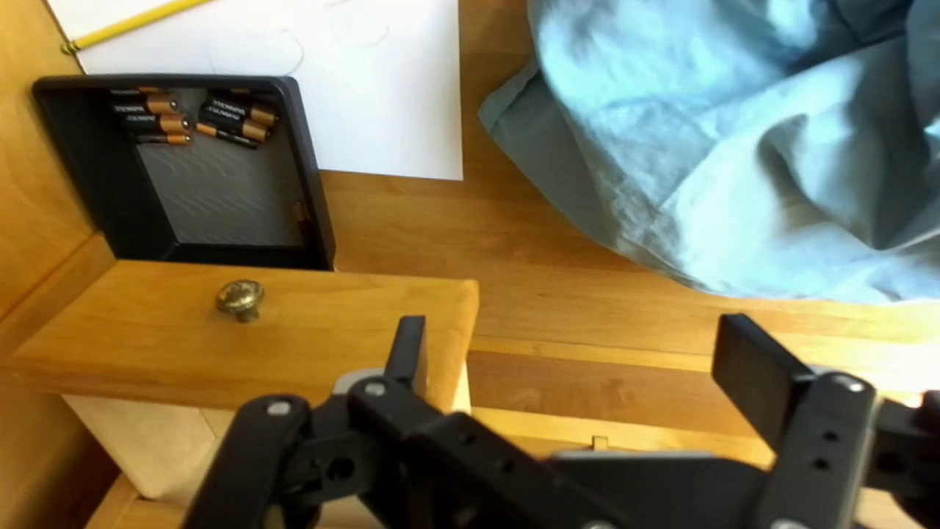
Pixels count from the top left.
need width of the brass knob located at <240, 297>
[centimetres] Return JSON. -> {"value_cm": 1.9}
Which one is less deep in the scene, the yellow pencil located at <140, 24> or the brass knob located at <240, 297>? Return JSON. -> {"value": "brass knob"}
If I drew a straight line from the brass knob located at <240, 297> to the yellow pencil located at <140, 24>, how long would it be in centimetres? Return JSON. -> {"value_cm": 23.8}
